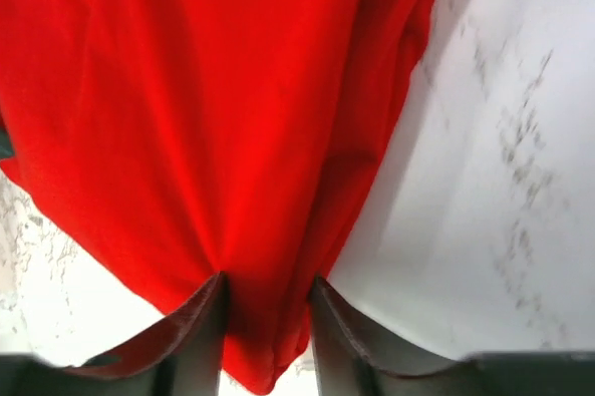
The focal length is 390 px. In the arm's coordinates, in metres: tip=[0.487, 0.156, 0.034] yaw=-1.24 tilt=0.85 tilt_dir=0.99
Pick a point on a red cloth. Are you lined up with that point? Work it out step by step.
Red cloth: at (201, 132)
Spot straight below the gripper: (266, 286)
Offset right in the picture ≈ -0.038 m
Offset up in the picture ≈ 0.058 m
Picture right, in the arm's axes = (cos(yaw), sin(yaw)) = (cos(-1.24), sin(-1.24)) = (0.325, -0.946)
Picture up, in the arm's axes = (-sin(yaw), cos(yaw)) = (0.946, 0.325)
Move = offset right · picture right + offset up · picture up = -0.038 · (0.325, -0.946) + 0.058 · (0.946, 0.325) = (0.043, 0.055) m
New position = tip + move = (0.487, 0.156) + (0.043, 0.055) = (0.530, 0.211) m
Length of the move = √(0.043² + 0.055²) = 0.070 m
Lined up (within 0.02 m)? 0.070 ≥ 0.02, so no
